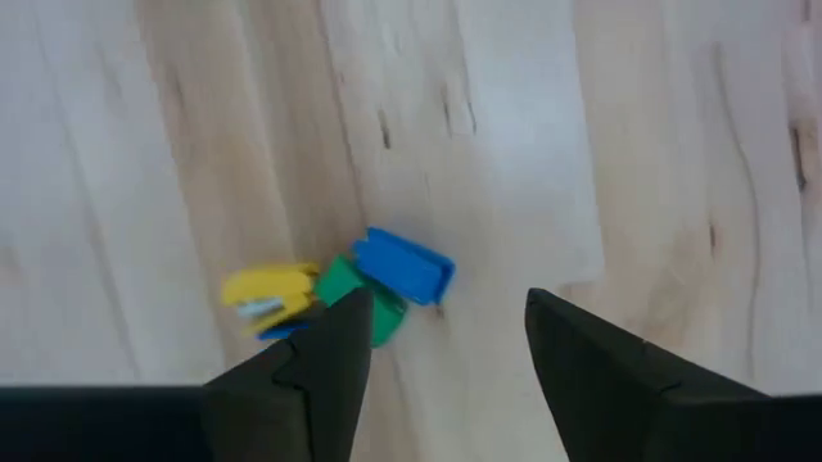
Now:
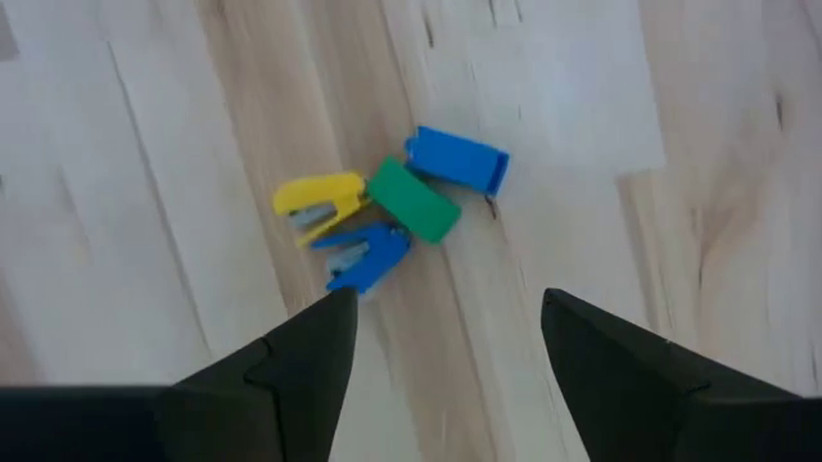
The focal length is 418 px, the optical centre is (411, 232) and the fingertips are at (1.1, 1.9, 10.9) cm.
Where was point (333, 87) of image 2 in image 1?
[288, 182]
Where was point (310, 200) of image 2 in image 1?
[258, 292]
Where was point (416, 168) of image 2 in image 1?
[363, 271]
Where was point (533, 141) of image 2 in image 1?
[480, 247]
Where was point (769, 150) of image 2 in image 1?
[703, 274]
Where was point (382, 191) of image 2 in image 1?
[329, 289]
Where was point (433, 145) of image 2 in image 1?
[380, 250]
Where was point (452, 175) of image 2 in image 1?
[397, 281]
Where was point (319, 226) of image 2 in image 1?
[267, 319]
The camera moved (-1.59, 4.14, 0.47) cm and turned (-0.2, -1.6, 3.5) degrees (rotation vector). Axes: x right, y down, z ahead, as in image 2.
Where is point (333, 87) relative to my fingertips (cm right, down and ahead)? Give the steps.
Match in image 1: (288, 182)
Lens distortion: small
Without the rotation = (288, 182) rotated by (0.2, 1.6, -3.5) degrees = (298, 188)
Shift in y = 188 − 87 = 101 px
Pixels from centre = 188 − 232 = -44 px
Depth = (focal length × move down − pixels from centre × move ahead) ÷ shift = (418 × 4.14 − (-44) × 0.47) ÷ 101 = (1730.52 − (-20.68)) ÷ 101 = 1751.2 ÷ 101 = 17.3 cm
Right of the camera = (x − centre x) × depth ÷ focal length = (333 − 411) × 17.3 ÷ 418 = -3.2 cm
Down from the camera = (y − centre y) × depth ÷ focal length = (87 − 232) × 17.3 ÷ 418 = -6.0 cm
From the fingertips = (right, down, depth) − fingertips = (-3.2, -6.0, 17.3) − (1.1, 1.9, 10.9) = (-4.3, -7.9, 6.4) cm
Would the fingertips close on that exact spot? no
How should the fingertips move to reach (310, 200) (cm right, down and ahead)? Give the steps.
Match in image 1: (258, 292)
Lens distortion: small
Without the rotation = (258, 292) rotated by (0.2, 1.6, -3.5) degrees = (275, 299)
Shift in y = 299 − 200 = 99 px
Pixels from centre = 299 − 232 = 67 px
Depth = (focal length × move down − pixels from centre × move ahead) ÷ shift = (418 × 4.14 − 67 × 0.47) ÷ 99 = (1730.52 − 31.49) ÷ 99 = 1699.03 ÷ 99 = 17.2 cm
Right of the camera = (x − centre x) × depth ÷ focal length = (310 − 411) × 17.2 ÷ 418 = -4.2 cm
Down from the camera = (y − centre y) × depth ÷ focal length = (200 − 232) × 17.2 ÷ 418 = -1.3 cm
From the fingertips = (right, down, depth) − fingertips = (-4.2, -1.3, 17.2) − (1.1, 1.9, 10.9) = (-5.3, -3.2, 6.3) cm
Would the fingertips close on that exact spot? no
